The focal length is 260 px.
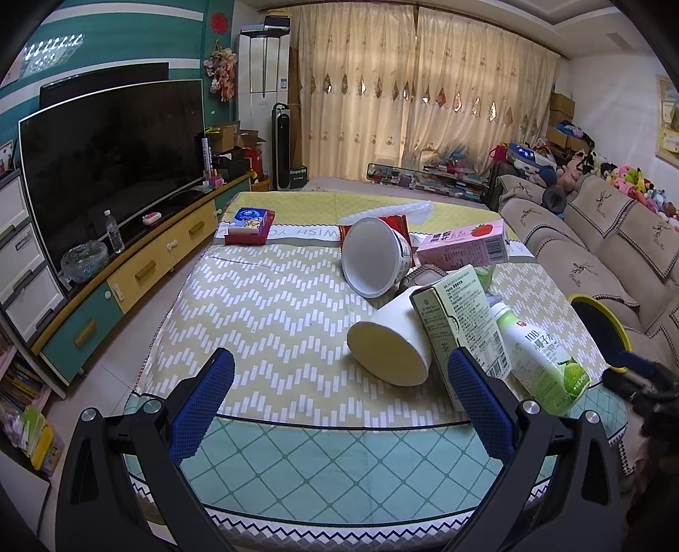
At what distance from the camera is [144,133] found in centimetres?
111.5

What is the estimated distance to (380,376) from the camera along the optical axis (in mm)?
233

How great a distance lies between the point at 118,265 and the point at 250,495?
4.478ft

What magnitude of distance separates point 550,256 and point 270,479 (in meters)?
1.627

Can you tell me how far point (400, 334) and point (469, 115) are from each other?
9.863 feet

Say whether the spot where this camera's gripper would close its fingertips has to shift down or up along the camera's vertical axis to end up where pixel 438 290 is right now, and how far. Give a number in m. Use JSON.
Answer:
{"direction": "up", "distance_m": 0.027}

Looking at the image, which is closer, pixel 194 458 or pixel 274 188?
pixel 194 458

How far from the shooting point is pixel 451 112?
2.203 m

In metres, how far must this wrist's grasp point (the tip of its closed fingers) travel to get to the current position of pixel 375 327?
0.087

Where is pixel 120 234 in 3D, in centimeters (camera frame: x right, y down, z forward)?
(-126.2, -26.3, 111.3)

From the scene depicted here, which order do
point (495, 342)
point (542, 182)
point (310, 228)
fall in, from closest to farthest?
point (495, 342), point (310, 228), point (542, 182)

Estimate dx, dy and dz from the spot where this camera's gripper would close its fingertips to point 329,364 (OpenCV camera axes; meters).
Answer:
(-0.008, 0.048, 0.114)

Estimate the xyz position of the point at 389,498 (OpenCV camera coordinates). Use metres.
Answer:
(0.039, 0.166, 0.144)

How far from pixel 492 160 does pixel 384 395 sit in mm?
2983

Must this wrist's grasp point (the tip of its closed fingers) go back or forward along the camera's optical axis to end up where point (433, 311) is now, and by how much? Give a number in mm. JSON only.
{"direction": "forward", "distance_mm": 68}

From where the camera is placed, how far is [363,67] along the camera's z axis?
2.099 meters

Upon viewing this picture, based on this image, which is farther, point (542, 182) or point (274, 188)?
point (274, 188)

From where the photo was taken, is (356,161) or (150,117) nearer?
(150,117)

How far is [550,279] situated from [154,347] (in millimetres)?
644

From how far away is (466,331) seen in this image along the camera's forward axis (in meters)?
0.194

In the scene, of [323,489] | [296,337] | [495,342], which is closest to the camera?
[323,489]

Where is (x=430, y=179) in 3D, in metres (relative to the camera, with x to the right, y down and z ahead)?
(0.962, -1.034, 2.436)

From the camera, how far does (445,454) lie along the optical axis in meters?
0.170

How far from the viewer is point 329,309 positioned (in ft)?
0.993

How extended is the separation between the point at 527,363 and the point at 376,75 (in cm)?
299.1

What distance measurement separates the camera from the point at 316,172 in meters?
2.884

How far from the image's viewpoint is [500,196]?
1849 millimetres
